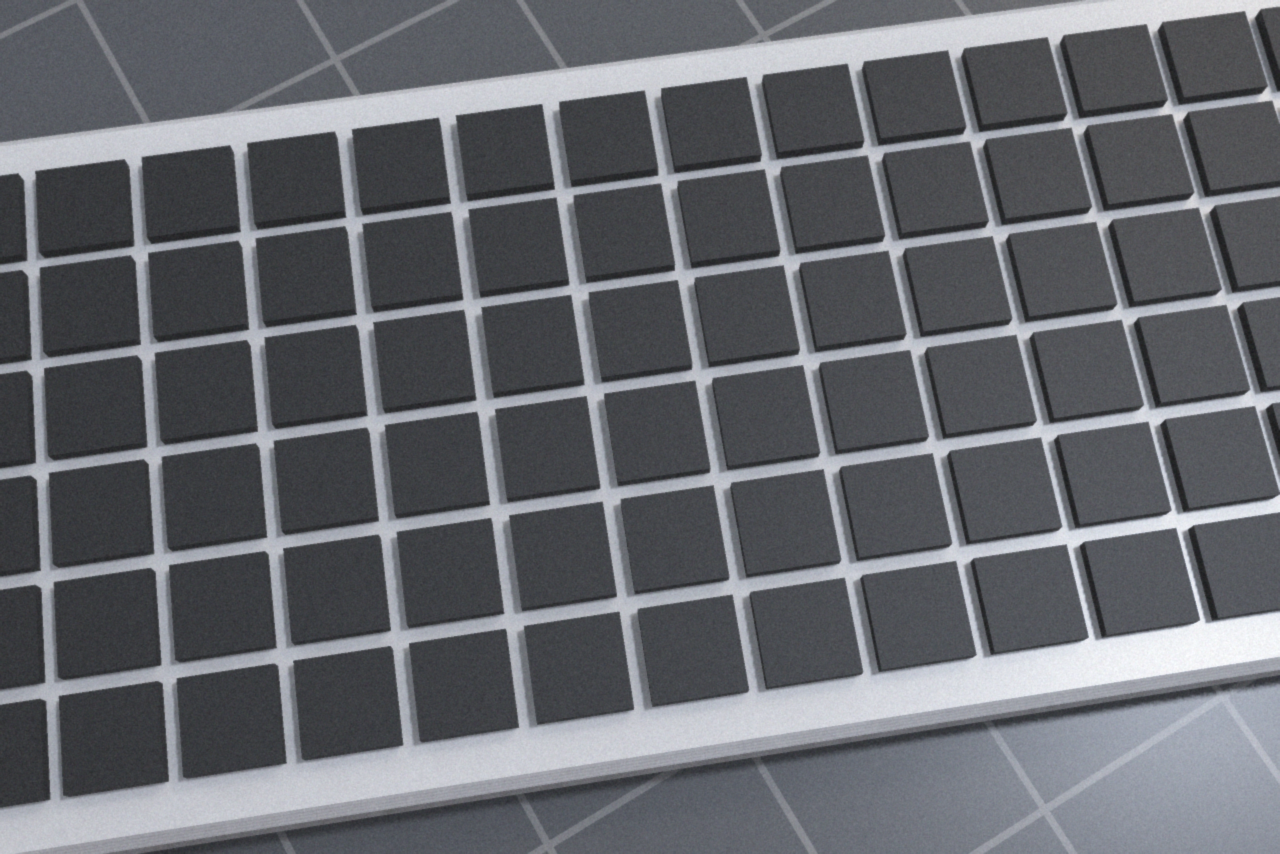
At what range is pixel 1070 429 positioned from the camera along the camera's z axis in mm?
275

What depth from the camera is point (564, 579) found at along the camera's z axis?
0.263m

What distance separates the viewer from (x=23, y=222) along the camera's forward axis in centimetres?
28.3

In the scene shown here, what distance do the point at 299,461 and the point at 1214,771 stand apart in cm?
16.5

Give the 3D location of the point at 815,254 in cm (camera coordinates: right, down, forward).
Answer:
(3.2, -3.1, 28.4)

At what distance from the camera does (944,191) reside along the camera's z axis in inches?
11.22

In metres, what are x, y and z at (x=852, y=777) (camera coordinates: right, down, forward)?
(0.036, 0.060, 0.270)

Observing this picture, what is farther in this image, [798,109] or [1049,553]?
[798,109]

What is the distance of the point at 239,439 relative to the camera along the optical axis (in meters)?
0.273

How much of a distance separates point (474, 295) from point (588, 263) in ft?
0.069

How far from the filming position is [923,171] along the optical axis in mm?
286

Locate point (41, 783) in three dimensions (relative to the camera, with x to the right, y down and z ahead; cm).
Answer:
(-9.5, 5.7, 25.2)

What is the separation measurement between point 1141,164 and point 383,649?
6.29 inches

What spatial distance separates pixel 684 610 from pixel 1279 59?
0.500 feet

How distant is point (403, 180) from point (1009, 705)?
0.139m

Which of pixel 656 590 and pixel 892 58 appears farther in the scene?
pixel 892 58

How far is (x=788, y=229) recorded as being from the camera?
0.286 meters

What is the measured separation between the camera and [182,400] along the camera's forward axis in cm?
27.2

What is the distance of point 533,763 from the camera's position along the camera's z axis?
0.257 meters
